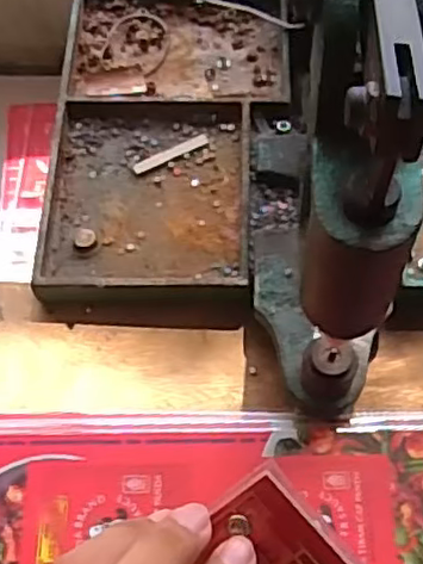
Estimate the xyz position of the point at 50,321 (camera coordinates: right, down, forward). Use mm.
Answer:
(-99, 25, 473)

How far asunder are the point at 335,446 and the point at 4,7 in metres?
1.37

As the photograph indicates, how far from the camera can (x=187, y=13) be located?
0.58m

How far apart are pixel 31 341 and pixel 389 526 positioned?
0.24 meters

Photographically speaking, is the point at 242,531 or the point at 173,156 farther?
the point at 173,156

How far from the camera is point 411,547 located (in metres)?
0.39

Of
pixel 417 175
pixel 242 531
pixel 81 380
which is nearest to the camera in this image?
pixel 242 531

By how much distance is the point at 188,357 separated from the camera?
460mm

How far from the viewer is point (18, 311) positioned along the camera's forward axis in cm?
47.5

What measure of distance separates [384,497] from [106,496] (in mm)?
153

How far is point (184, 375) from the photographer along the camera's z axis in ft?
1.49

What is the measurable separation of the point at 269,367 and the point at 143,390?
3.06 inches

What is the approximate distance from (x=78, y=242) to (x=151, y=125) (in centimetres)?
10.6

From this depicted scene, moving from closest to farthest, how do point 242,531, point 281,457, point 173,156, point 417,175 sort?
point 242,531 → point 417,175 → point 281,457 → point 173,156

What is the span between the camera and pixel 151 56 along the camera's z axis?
1.837 feet

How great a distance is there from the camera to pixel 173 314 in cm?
46.4

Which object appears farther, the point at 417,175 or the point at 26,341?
the point at 26,341

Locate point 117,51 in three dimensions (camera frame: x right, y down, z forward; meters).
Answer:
(-0.068, -0.169, 0.562)

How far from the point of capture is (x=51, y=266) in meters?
0.47

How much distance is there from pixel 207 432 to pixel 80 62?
29.3 cm

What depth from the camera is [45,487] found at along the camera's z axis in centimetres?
40.8

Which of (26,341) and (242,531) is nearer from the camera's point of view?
(242,531)

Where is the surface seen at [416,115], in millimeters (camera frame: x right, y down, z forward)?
(58, -47, 205)
